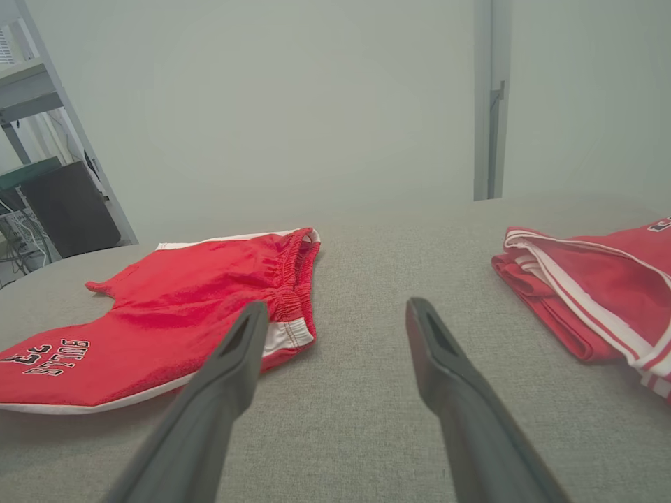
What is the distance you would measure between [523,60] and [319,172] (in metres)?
0.480

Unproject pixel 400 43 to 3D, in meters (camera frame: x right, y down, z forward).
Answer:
(0.132, -0.420, 0.727)

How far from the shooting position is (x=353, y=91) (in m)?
0.777

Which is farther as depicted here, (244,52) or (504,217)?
(244,52)

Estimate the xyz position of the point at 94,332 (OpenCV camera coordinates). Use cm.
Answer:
(-24.1, 8.0, 33.2)

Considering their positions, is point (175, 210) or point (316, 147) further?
point (175, 210)

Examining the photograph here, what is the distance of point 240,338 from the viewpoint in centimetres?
9.0

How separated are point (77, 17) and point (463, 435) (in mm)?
1088

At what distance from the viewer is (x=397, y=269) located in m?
0.367

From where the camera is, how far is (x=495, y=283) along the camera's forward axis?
0.319m

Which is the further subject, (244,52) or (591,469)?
(244,52)

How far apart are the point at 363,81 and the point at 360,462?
2.461 ft

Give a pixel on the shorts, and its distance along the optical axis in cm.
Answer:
(165, 315), 33.3 cm

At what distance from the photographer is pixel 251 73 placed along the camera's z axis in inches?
31.05

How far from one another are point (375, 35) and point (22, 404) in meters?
0.800

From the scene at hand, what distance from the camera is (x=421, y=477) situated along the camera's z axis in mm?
193

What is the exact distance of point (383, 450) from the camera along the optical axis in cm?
20.9

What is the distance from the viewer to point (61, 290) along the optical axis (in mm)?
494
